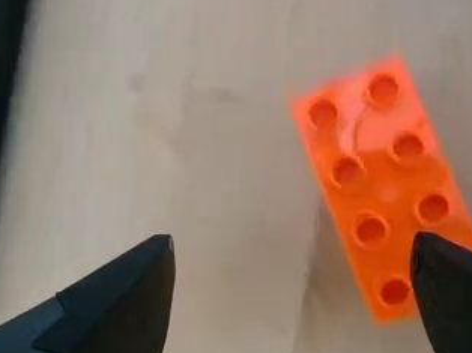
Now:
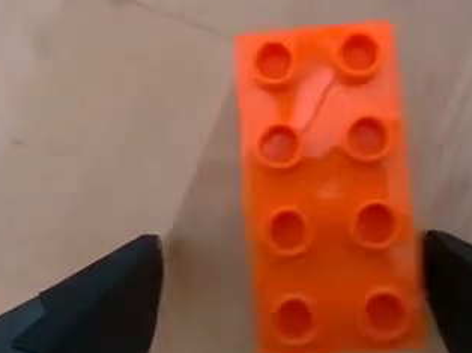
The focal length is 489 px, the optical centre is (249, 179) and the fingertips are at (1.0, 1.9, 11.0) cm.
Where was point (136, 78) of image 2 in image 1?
[253, 153]
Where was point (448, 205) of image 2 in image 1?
out of view
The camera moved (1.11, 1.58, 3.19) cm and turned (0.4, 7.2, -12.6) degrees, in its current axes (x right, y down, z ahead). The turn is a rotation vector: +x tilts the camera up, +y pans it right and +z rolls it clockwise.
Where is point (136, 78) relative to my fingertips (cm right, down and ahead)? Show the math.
Match in image 1: (253, 153)
Lens distortion: small
Corrected for the turn = (253, 153) rotated by (-0.4, -7.2, 12.6) degrees = (197, 151)
Disparity in y = 151 − 78 = 73 px
Pixels from centre = 151 − 179 = -28 px
Depth = (focal length × move down − pixels from centre × move ahead) ÷ disparity = (489 × 1.58 − (-28) × 3.19) ÷ 73 = (772.62 − (-89.32)) ÷ 73 = 861.94 ÷ 73 = 11.8 cm
Right of the camera = (x − centre x) × depth ÷ focal length = (136 − 249) × 11.8 ÷ 489 = -2.7 cm
Down from the camera = (y − centre y) × depth ÷ focal length = (78 − 179) × 11.8 ÷ 489 = -2.4 cm
From the fingertips = (right, down, depth) − fingertips = (-2.7, -2.4, 11.8) − (1.0, 1.9, 11.0) = (-3.7, -4.3, 0.8) cm
Between the fingers? no
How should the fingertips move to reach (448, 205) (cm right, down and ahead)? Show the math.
Match in image 1: out of view, so can't triangulate
Depth by eye ≈ 10.5 cm
Right of the camera = (x − centre x) × depth ÷ focal length = (448 − 249) × 10.5 ÷ 489 = 4.3 cm
Down from the camera = (y − centre y) × depth ÷ focal length = (205 − 179) × 10.5 ÷ 489 = 0.6 cm
From the fingertips = (right, down, depth) − fingertips = (4.3, 0.6, 10.5) − (1.0, 1.9, 11.0) = (3.3, -1.3, -0.5) cm
Between the fingers? maybe
